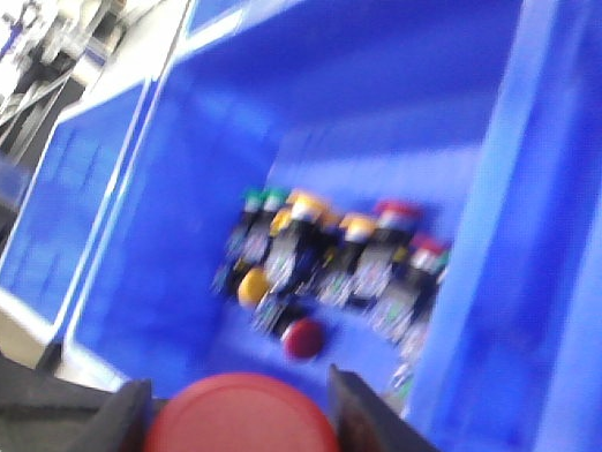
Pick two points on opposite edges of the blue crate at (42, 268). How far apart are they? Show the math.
True size ≈ 32.7 cm
Edges: (21, 324), (106, 100)
Size in the image = √((106 - 21)² + (324 - 100)²) = 240 px
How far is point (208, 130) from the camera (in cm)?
62.2
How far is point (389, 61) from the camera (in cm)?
44.9
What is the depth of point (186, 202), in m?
0.615
